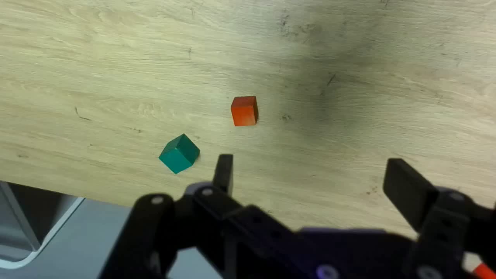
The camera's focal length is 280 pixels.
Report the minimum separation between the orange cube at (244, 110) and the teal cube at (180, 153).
11.8 cm.
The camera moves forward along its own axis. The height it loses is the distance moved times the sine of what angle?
54 deg.
